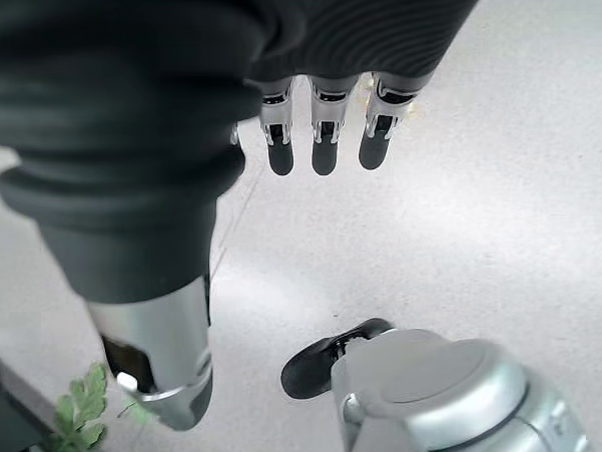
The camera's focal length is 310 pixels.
Compared to the surface at (x=60, y=195), how much farther from the lens is the surface at (x=99, y=353)?
a. 60 cm b. 13 cm c. 28 cm d. 128 cm
a
Camera distance of the surface at (x=319, y=132)?
a. 51 cm b. 10 cm c. 18 cm d. 30 cm
c
Find the depth of the surface at (x=191, y=443).
a. 56 cm b. 105 cm
a
Estimate how far the surface at (x=541, y=173) lies from the surface at (x=319, y=132) in the physical scene.
a. 56 cm b. 100 cm c. 177 cm
a
Depth ordering question: the surface at (x=541, y=173) in front of the surface at (x=30, y=315) relative to the camera?
a. Yes b. No
a
